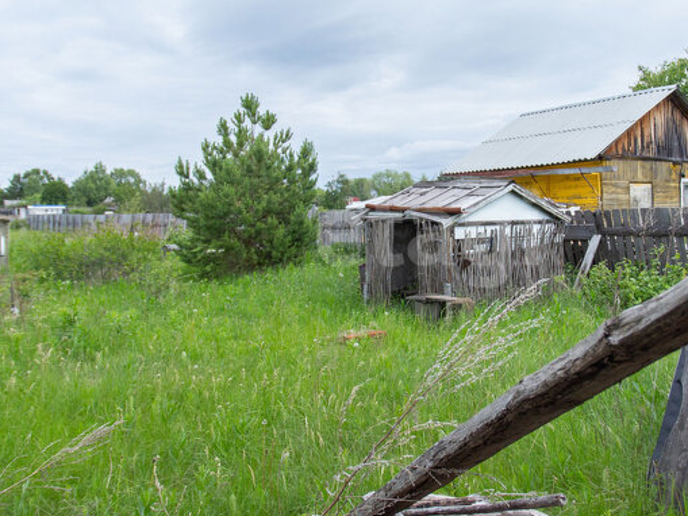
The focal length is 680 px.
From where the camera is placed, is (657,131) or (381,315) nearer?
(381,315)

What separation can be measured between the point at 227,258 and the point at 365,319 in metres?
7.63

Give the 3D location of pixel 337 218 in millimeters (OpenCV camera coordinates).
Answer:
(-206, -1860, 32650)

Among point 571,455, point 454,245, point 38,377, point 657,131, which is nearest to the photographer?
point 571,455

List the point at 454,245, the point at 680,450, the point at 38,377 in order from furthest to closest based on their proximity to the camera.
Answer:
1. the point at 454,245
2. the point at 38,377
3. the point at 680,450

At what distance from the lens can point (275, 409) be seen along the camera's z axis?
18.1 feet

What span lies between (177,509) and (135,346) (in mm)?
4711

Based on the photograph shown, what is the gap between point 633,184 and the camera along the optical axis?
2103 cm

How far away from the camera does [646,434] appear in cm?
426

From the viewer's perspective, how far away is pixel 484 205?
10.5 metres

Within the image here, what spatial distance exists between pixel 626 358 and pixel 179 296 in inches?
486

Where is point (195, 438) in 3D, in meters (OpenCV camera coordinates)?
(-1.06, 1.32, 5.10)

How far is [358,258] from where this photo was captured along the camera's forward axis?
17.0 meters

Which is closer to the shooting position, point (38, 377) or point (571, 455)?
point (571, 455)

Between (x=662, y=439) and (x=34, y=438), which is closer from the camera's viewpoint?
(x=662, y=439)

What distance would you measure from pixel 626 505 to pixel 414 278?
285 inches

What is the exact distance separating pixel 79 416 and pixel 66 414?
177 mm

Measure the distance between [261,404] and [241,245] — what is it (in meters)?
11.1

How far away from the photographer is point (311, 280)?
13974 millimetres

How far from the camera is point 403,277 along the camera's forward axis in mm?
10726

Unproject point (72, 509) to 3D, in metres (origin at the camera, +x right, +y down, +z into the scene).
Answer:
(-1.58, 1.50, 4.23)

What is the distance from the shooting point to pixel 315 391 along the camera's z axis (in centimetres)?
588

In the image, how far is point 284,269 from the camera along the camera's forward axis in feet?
53.4
